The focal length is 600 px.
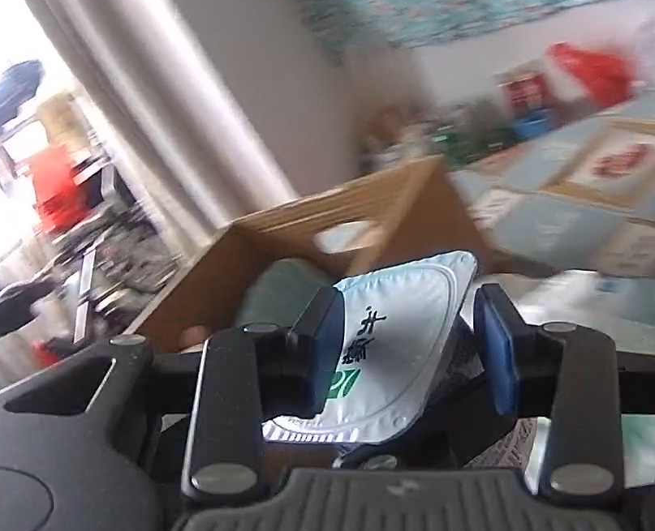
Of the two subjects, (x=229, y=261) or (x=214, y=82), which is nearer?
(x=229, y=261)

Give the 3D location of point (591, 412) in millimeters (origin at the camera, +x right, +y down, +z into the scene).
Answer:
(32, 20, 70)

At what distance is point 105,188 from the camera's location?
2031 mm

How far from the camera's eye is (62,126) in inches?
105.72

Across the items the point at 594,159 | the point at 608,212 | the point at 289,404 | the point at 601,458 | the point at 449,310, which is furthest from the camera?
the point at 594,159

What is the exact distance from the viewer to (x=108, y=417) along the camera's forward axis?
0.236ft

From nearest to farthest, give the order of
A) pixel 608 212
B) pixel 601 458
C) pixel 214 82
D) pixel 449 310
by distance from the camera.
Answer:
pixel 601 458 < pixel 449 310 < pixel 608 212 < pixel 214 82

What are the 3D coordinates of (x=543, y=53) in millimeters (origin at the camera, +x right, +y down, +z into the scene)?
(702, -683, 1801)

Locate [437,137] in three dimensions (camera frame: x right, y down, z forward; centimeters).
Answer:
(35.9, -42.0, 193.7)

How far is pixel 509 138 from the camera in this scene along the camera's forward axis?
1.902 metres

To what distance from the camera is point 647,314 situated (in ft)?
0.930

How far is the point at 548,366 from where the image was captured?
0.094 m

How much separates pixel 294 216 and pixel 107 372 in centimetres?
53.0

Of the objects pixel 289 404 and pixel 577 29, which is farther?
pixel 577 29

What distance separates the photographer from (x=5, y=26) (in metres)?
2.731

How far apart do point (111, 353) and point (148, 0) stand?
1.762m

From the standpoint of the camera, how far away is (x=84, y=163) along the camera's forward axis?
2374 mm

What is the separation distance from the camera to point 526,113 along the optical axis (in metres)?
1.920

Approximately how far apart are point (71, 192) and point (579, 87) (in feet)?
6.289

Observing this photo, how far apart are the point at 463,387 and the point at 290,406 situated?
4.3cm

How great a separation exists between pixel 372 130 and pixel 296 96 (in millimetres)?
321

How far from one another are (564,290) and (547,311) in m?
0.019

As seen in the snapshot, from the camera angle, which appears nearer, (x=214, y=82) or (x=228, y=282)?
(x=228, y=282)
